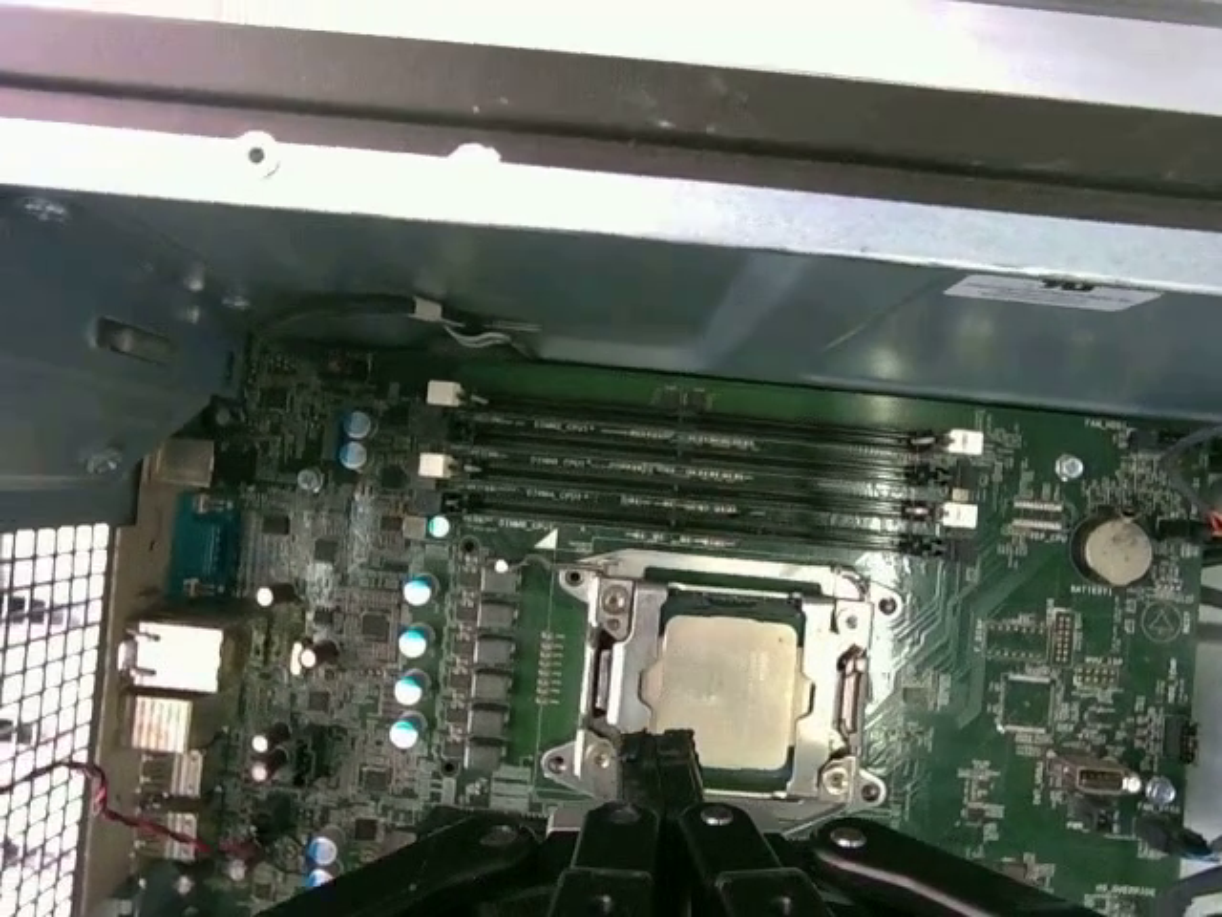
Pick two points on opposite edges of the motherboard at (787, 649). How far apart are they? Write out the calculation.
Real size ~ 28.9 cm
Endpoints: (190, 628), (1192, 664)
Size in pixels = sqrt((1192 - 190)**2 + (664 - 628)**2) = 1003 px
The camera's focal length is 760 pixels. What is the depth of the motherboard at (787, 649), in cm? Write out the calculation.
Distance = focal length * real size / size in pixels = 760 * 28.9 / 1003 = 21.9 cm
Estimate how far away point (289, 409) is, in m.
0.23
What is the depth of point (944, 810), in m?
0.23
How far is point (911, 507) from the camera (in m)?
0.22
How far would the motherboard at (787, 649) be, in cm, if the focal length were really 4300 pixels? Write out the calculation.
Distance = focal length * real size / size in pixels = 4300 * 28.9 / 1003 = 123.9 cm
